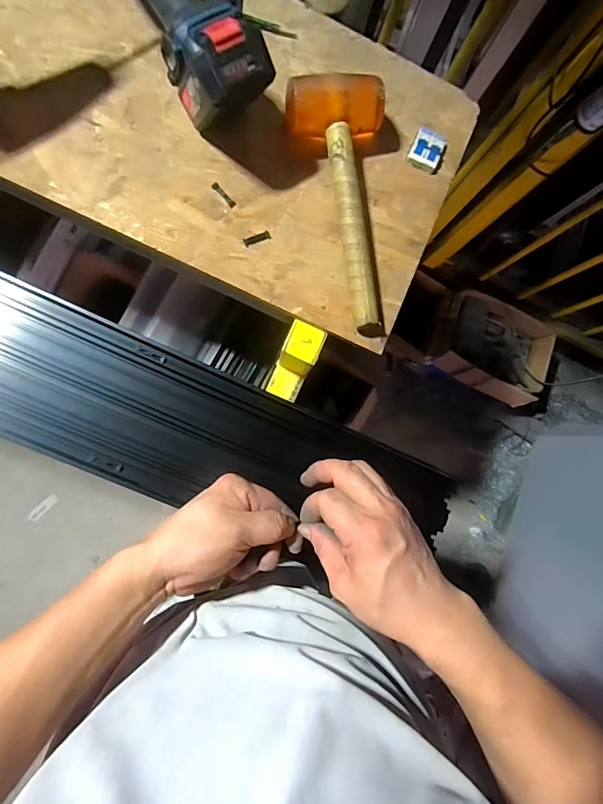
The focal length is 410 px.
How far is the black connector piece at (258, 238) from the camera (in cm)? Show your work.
Edges: (243, 244), (270, 234)
True size: about 3.3 cm
Size in pixels = sqrt((270 - 243)^2 + (244 - 234)^2) = 29 px
Depth = focal length * true size / size in pixels = 410 * 3.3 / 29 = 46.7 cm
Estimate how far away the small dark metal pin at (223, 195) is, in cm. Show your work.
Edges: (212, 183), (234, 207)
True size: about 3.8 cm
Size in pixels = sqrt((234 - 212)^2 + (207 - 183)^2) = 33 px
Depth = focal length * true size / size in pixels = 410 * 3.8 / 33 = 47.2 cm
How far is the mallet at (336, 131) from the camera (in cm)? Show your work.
Edges: (356, 73), (356, 332)
True size: about 29.6 cm
Size in pixels = 332 - 73 = 259 px
Depth = focal length * true size / size in pixels = 410 * 29.6 / 259 = 46.9 cm
